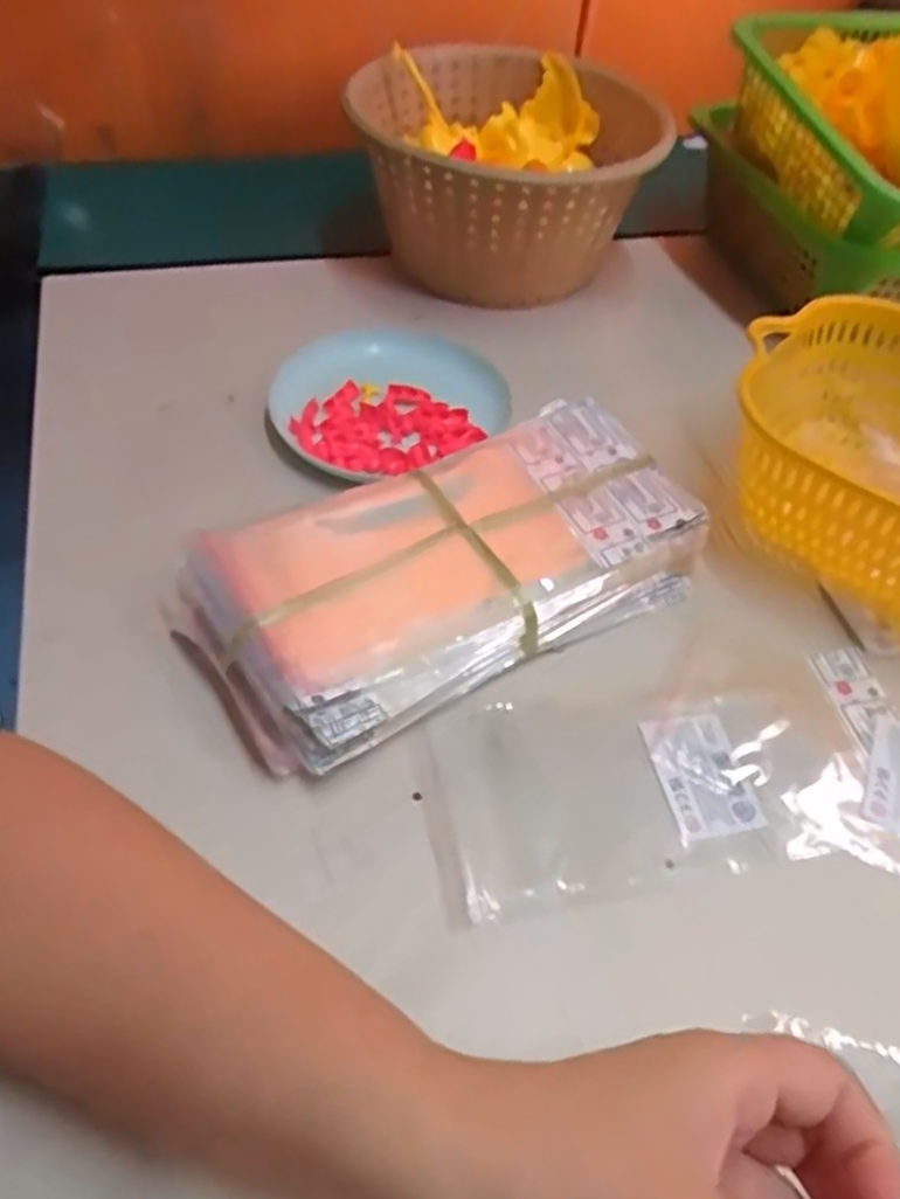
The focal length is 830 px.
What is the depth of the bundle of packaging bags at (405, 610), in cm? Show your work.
Endpoints: (215, 678), (653, 458)
True span: about 25.4 cm
Apparent span = sqrt((653 - 215)^2 + (678 - 458)^2) = 490 px
Depth = focal length * true span / apparent span = 830 * 25.4 / 490 = 43.0 cm
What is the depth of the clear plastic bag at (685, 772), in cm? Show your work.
Endpoints: (418, 770), (889, 708)
True span: about 21.7 cm
Apparent span = sqrt((889 - 418)^2 + (770 - 708)^2) = 475 px
Depth = focal length * true span / apparent span = 830 * 21.7 / 475 = 37.9 cm
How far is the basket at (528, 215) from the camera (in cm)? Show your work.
Endpoints: (351, 123), (675, 123)
True span: about 24.9 cm
Apparent span = 675 - 351 = 324 px
Depth = focal length * true span / apparent span = 830 * 24.9 / 324 = 63.8 cm
